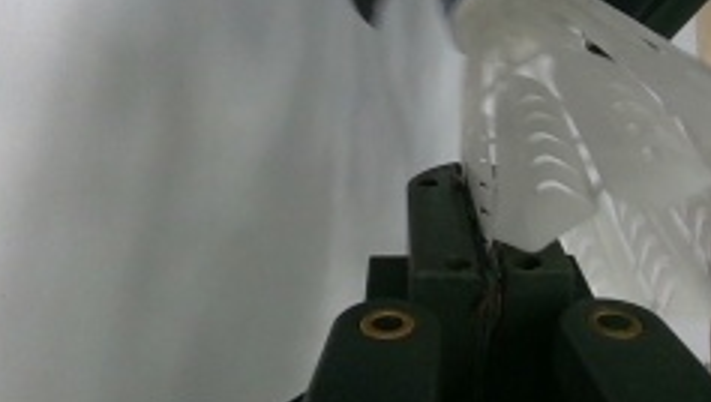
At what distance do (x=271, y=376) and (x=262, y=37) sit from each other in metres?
0.099

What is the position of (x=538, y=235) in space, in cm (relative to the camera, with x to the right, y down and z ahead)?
(2.5, 0.5, 8.7)

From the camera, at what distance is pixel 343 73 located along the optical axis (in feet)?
0.654

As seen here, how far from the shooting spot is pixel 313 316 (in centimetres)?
18.0

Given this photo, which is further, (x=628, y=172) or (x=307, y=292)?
(x=307, y=292)

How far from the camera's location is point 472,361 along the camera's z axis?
0.272 ft

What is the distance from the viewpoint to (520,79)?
9.2 centimetres

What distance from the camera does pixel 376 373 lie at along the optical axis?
0.066m

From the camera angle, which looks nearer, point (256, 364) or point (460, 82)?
point (256, 364)

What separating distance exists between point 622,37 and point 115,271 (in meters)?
0.142

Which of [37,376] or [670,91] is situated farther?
[37,376]

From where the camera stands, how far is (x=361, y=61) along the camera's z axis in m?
0.201

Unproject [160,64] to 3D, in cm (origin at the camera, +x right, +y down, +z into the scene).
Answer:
(-5.6, -4.0, 19.4)

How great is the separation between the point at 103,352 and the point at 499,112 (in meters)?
0.128

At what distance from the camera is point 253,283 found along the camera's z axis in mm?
181

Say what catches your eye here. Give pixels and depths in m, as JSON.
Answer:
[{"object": "white plastic shuttlecock", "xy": [577, 91], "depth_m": 0.088}]

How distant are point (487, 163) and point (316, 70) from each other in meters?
0.115

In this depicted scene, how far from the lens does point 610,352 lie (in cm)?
6.8
